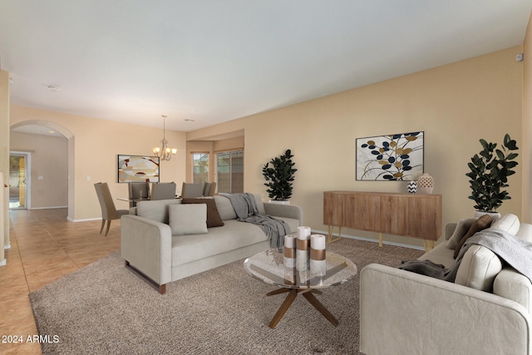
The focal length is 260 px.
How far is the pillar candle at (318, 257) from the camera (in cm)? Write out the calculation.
Edges: (317, 233), (317, 276)
Real size ≈ 32.6 cm
Apparent size = 276 - 233 = 43 px
Distance = focal length * real size / apparent size = 260 * 32.6 / 43 = 197.1 cm
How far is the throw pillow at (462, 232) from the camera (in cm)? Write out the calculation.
Edges: (470, 218), (448, 248)
Real size ≈ 35.8 cm
Apparent size = sqrt((470 - 448)^2 + (248 - 218)^2) = 37 px
Distance = focal length * real size / apparent size = 260 * 35.8 / 37 = 251.6 cm
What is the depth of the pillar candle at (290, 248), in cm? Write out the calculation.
Edges: (289, 234), (288, 268)
Real size ≈ 27.3 cm
Apparent size = sqrt((289 - 288)^2 + (268 - 234)^2) = 34 px
Distance = focal length * real size / apparent size = 260 * 27.3 / 34 = 208.8 cm
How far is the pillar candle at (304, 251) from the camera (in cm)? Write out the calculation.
Edges: (303, 226), (301, 271)
Real size ≈ 35.2 cm
Apparent size = sqrt((303 - 301)^2 + (271 - 226)^2) = 45 px
Distance = focal length * real size / apparent size = 260 * 35.2 / 45 = 203.4 cm
